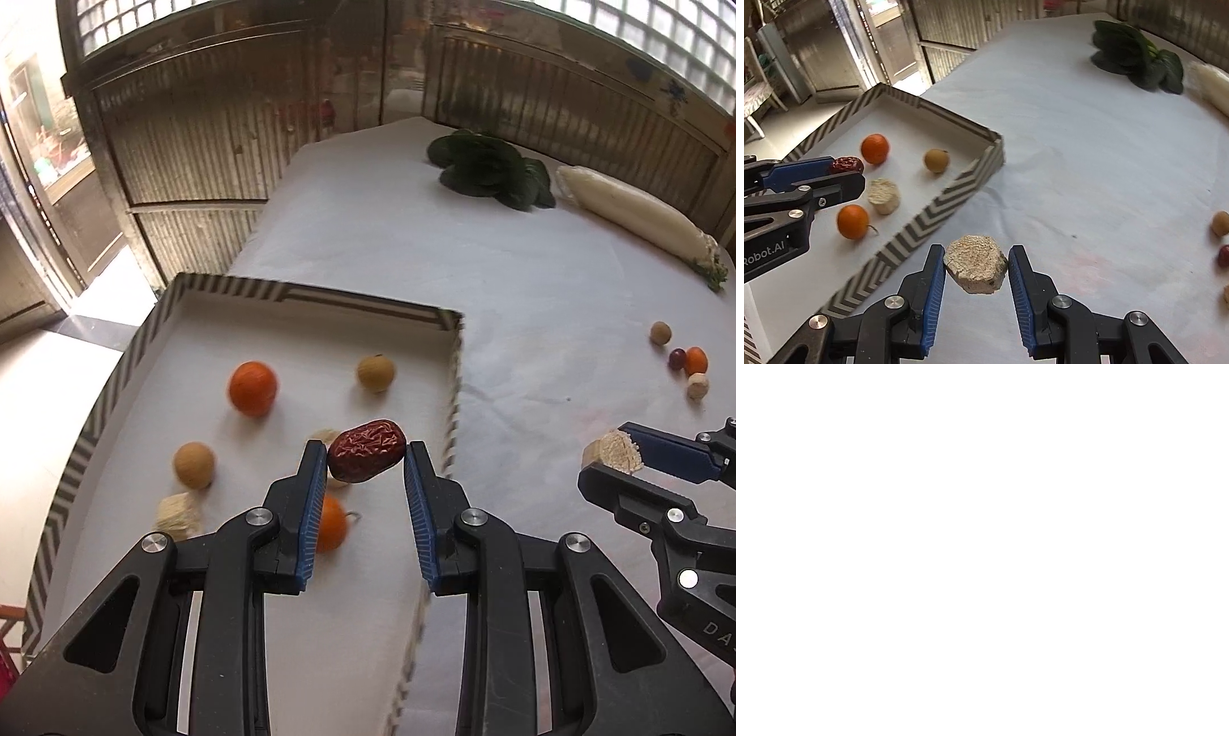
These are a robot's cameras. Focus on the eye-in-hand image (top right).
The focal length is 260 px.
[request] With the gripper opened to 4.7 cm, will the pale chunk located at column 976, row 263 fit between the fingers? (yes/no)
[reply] yes
